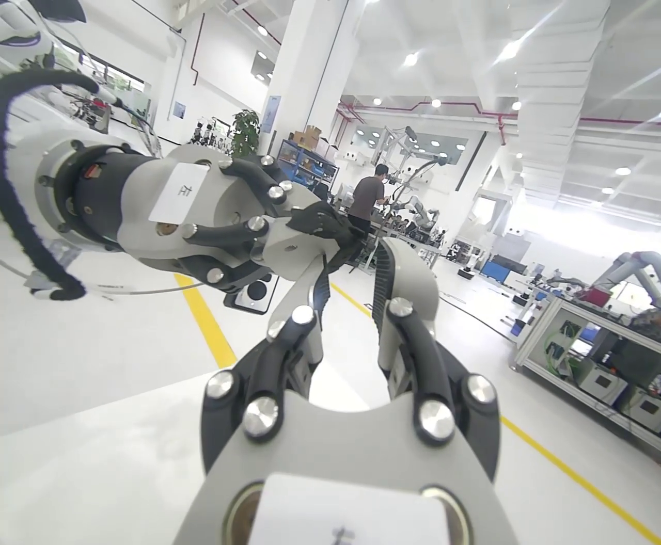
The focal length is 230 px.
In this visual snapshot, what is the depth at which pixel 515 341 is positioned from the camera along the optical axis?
3417 mm

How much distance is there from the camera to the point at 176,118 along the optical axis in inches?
232.36

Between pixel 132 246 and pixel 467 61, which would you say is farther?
pixel 467 61

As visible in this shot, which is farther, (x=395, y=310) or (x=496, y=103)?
(x=496, y=103)

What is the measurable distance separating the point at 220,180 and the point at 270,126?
206.22 inches

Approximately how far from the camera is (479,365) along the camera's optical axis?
2262 millimetres

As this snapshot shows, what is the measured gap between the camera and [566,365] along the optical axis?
2.381m

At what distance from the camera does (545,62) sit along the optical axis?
378.8 cm

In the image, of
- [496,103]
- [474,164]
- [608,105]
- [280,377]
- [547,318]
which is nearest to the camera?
[280,377]

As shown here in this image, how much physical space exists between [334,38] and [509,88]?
3.626 metres

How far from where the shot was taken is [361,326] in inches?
86.17

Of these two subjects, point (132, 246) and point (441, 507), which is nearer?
point (441, 507)

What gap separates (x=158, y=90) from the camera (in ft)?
18.529

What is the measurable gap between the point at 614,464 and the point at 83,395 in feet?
10.095

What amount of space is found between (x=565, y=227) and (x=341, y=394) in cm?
793.1

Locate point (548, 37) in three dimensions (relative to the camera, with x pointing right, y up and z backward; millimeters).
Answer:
(3006, 3302, -3478)

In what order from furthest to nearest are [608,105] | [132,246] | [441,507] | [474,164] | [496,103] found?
[474,164] → [496,103] → [608,105] → [132,246] → [441,507]

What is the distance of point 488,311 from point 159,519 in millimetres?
5304

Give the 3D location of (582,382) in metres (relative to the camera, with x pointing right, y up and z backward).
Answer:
(2.260, -1.245, -2.245)

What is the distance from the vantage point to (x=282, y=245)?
109mm

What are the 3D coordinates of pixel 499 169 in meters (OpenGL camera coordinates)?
(4.237, 2.451, -6.546)

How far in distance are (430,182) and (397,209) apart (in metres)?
3.493

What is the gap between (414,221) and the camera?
153.73 inches
